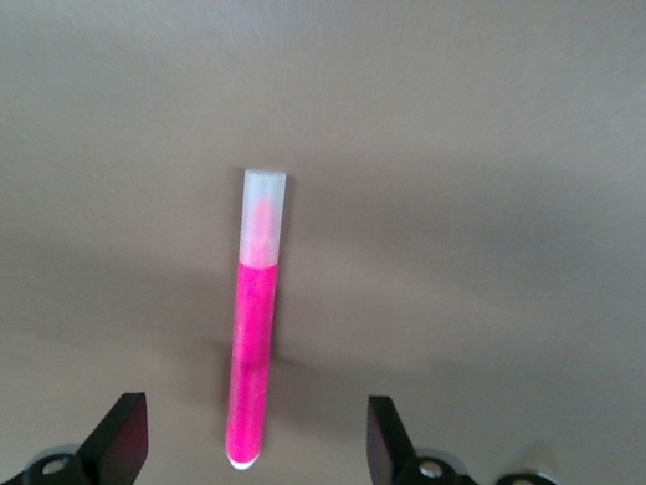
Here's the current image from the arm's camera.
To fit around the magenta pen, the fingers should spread 1.6 cm.
